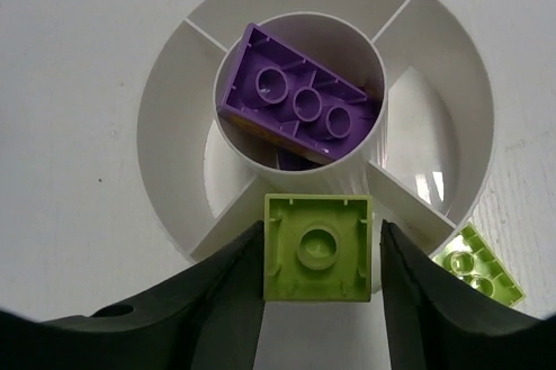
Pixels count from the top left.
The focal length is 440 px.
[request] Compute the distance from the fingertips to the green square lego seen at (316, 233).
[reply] 1.1 cm.
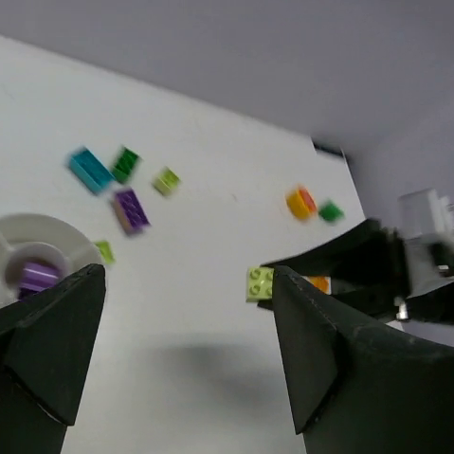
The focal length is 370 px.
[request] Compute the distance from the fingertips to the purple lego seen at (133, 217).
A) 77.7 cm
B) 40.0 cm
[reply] B)
